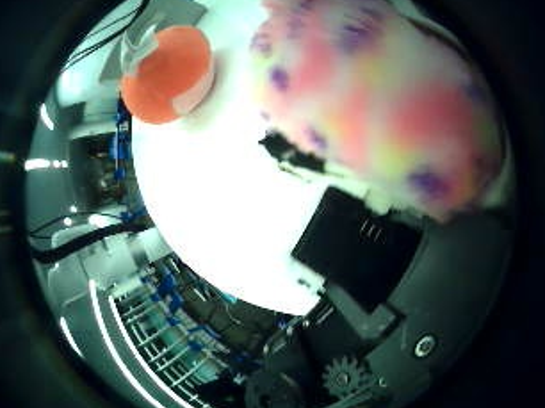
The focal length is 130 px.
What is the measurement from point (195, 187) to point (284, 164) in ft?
0.431

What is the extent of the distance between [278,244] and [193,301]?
350.3cm

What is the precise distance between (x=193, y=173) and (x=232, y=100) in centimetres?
10.6

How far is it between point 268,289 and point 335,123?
17.7 cm

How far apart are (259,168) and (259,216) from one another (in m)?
0.044

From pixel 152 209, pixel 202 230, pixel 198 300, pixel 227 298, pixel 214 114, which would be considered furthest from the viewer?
pixel 198 300

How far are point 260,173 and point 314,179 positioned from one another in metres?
0.045

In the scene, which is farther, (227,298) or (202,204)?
(227,298)

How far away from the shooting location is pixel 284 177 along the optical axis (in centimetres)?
10.2

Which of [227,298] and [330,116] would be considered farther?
[227,298]

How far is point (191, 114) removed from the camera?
13.5 centimetres

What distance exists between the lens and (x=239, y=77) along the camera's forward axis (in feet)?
0.303

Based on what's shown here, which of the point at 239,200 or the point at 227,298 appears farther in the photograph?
the point at 227,298

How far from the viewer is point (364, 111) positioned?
6.0 cm

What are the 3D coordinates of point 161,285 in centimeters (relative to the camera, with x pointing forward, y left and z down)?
(145.3, 170.6, 129.7)

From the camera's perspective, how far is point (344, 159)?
76mm

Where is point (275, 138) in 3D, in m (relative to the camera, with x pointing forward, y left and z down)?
(0.094, -0.002, -0.050)

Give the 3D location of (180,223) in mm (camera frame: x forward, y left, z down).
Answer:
(213, 168, 38)

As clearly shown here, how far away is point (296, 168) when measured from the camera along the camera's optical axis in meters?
0.094

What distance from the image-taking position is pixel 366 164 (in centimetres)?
7.1

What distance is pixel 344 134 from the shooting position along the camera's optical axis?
71mm

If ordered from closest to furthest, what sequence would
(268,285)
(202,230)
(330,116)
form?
1. (330,116)
2. (268,285)
3. (202,230)

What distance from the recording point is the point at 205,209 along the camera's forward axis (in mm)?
162
